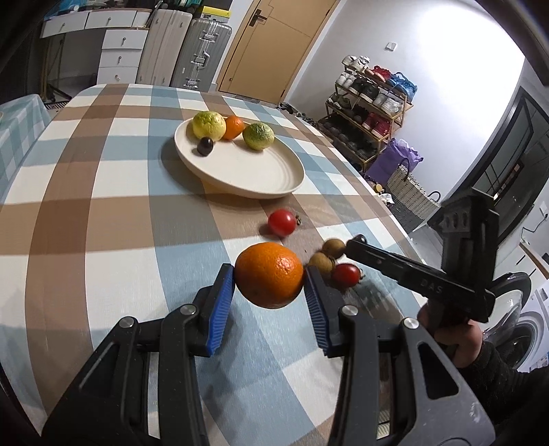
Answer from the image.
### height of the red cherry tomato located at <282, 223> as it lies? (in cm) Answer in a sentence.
The red cherry tomato located at <282, 223> stands 2.6cm high.

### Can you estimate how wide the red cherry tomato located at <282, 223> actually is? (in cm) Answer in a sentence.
The real width of the red cherry tomato located at <282, 223> is roughly 3.0cm.

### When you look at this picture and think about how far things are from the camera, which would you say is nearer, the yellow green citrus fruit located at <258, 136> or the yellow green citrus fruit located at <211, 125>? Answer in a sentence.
Depth-wise, of the yellow green citrus fruit located at <258, 136> and the yellow green citrus fruit located at <211, 125>, the nearer is the yellow green citrus fruit located at <211, 125>.

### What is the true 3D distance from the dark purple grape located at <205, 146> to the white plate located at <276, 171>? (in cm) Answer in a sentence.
The white plate located at <276, 171> lies at a distance from the dark purple grape located at <205, 146> of about 11.7cm.

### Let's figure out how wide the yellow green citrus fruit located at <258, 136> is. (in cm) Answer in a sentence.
The real-world width of the yellow green citrus fruit located at <258, 136> is close to 4.8cm.

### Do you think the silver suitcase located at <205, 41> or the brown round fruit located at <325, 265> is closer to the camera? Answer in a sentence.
From the camera's viewpoint, the closer of the silver suitcase located at <205, 41> and the brown round fruit located at <325, 265> is the brown round fruit.

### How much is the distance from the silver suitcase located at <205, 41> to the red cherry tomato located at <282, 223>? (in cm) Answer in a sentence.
The Euclidean distance from the silver suitcase located at <205, 41> to the red cherry tomato located at <282, 223> measures 169.8cm.

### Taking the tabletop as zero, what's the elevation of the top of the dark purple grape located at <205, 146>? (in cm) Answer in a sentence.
The top of the dark purple grape located at <205, 146> is 2.5cm above the tabletop.

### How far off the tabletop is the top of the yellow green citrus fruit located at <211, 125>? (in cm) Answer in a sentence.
The top of the yellow green citrus fruit located at <211, 125> is 5.0cm above the tabletop.

